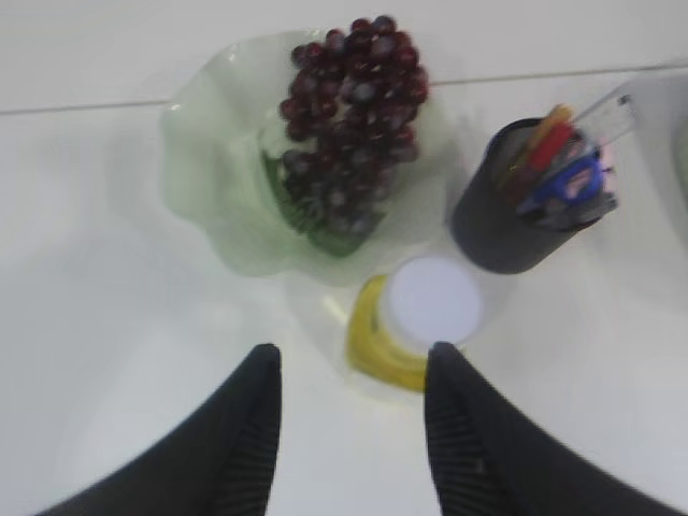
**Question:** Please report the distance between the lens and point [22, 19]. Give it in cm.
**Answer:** 48.2 centimeters

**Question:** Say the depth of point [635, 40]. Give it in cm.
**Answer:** 50.3 centimeters

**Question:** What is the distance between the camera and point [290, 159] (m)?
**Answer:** 0.395 meters

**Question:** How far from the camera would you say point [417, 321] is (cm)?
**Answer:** 19.8 centimeters

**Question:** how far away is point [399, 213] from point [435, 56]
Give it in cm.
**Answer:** 16.6 centimeters

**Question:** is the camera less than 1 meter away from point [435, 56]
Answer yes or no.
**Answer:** Yes

